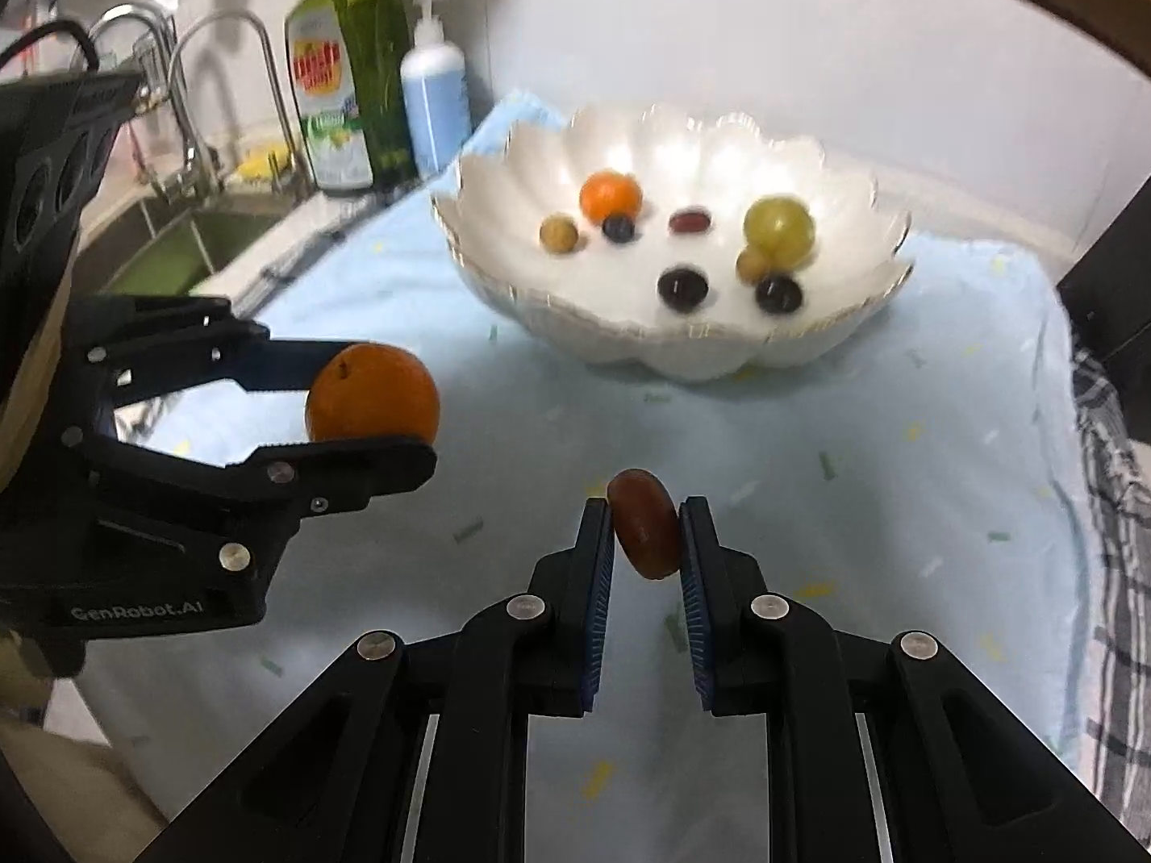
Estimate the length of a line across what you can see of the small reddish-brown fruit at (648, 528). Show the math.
True size ≈ 2.9 cm
Opposite edges: (623, 470), (669, 575)
Size in the image = √((669 - 623)² + (575 - 470)²) = 115 px
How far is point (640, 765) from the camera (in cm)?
13.3
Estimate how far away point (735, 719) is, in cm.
14.5
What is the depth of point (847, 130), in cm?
35.5
